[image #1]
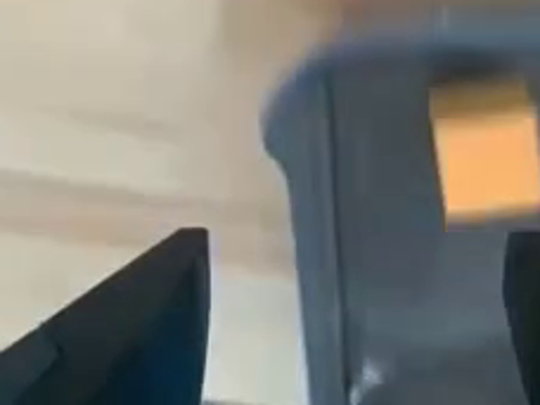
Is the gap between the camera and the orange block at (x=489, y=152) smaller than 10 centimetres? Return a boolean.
false
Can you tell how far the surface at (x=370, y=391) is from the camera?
31.5 centimetres
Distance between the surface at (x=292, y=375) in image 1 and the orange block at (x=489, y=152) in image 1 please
14.7 centimetres
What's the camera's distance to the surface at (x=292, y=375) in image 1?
33.1 centimetres
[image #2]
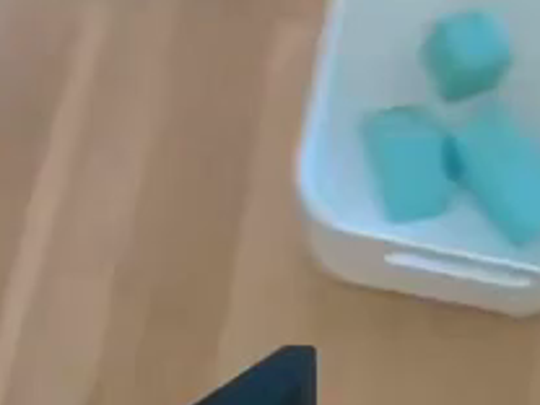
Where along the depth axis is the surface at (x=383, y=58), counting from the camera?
43.3 centimetres
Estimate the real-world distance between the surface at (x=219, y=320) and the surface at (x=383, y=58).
15.9 centimetres
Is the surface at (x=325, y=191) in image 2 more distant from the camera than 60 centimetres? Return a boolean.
false
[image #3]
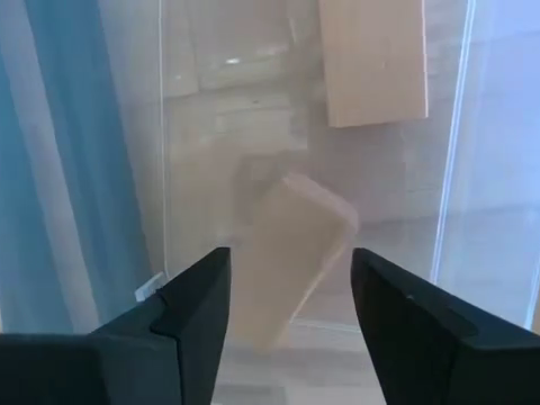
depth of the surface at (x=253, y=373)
17.9 centimetres
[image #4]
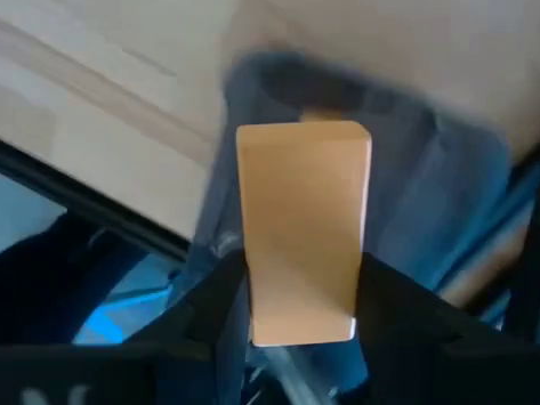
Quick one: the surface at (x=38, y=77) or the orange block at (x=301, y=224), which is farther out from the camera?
the surface at (x=38, y=77)
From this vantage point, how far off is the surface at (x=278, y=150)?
8.4 centimetres
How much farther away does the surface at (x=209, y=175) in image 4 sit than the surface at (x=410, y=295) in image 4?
22.4 centimetres
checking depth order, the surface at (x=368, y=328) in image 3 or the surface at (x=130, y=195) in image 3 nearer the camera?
the surface at (x=368, y=328) in image 3
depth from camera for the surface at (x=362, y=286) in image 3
9.6 centimetres
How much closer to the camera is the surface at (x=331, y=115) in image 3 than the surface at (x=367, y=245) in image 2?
19.9 centimetres
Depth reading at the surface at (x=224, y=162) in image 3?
16.6 centimetres
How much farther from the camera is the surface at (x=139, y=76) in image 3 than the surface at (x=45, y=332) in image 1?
9.4 centimetres
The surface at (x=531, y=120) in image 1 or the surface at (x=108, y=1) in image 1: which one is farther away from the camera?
the surface at (x=108, y=1) in image 1
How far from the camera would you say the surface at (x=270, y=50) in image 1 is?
25.9 centimetres
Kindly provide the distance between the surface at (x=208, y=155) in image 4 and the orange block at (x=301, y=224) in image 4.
20.9 centimetres
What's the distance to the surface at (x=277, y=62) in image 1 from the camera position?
26.1 centimetres
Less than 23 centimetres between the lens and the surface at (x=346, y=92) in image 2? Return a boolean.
false
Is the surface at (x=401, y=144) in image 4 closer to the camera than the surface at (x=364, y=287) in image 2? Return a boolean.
true
